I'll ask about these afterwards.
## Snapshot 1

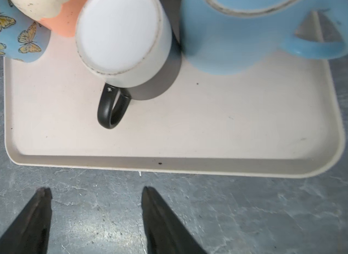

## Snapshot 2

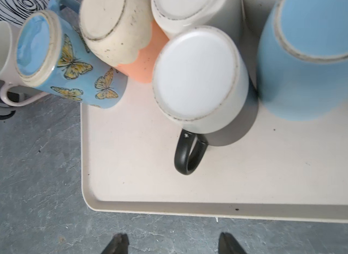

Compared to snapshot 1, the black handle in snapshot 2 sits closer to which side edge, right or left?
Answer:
right
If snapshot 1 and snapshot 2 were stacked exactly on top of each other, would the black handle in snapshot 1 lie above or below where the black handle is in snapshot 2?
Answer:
above
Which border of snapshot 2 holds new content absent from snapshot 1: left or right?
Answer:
left
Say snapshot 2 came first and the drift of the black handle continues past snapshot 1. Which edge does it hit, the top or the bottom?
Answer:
the top
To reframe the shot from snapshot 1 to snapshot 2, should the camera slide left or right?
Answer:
left
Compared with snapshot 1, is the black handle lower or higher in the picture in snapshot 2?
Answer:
lower
